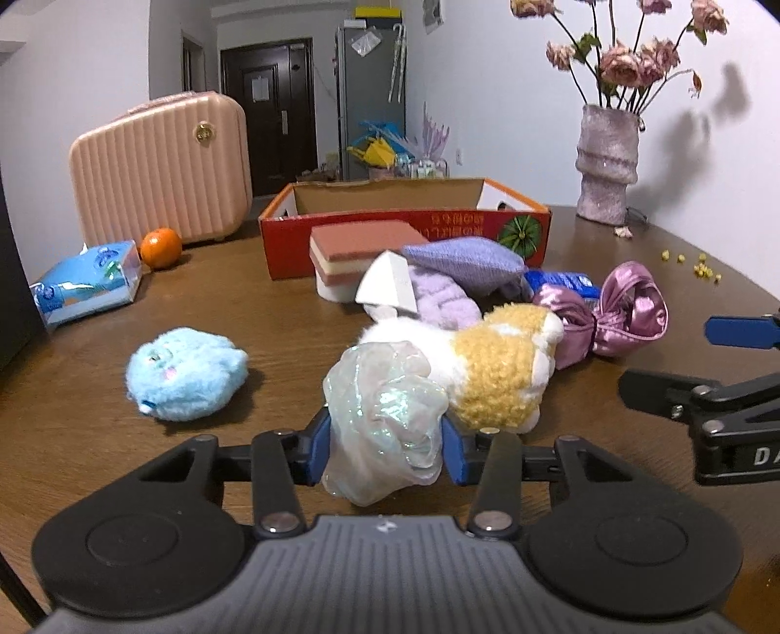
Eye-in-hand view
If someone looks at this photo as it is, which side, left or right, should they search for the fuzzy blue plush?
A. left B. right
A
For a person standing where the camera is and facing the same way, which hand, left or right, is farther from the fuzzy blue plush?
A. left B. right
B
